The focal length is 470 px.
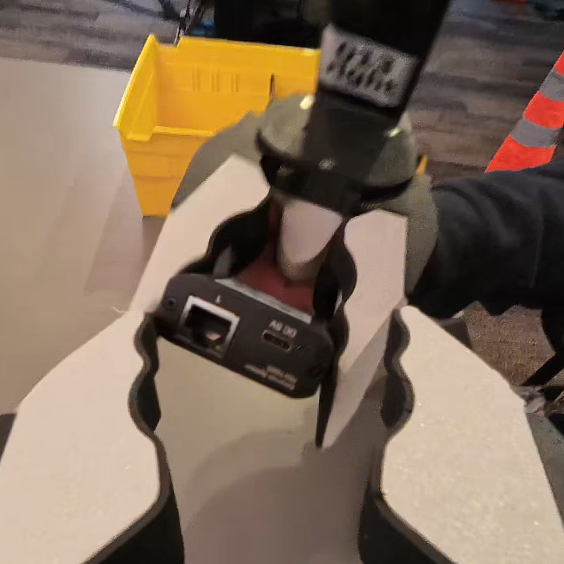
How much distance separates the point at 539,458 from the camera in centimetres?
7.6

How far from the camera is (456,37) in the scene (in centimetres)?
336.2

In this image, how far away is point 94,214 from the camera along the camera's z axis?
50.3 centimetres

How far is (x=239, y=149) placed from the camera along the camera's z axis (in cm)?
21.2

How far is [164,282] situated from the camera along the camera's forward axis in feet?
0.54

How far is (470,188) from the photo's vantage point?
1.123ft

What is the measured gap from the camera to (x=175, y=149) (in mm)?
445

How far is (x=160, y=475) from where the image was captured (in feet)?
0.24

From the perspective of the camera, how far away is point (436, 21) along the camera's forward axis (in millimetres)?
187
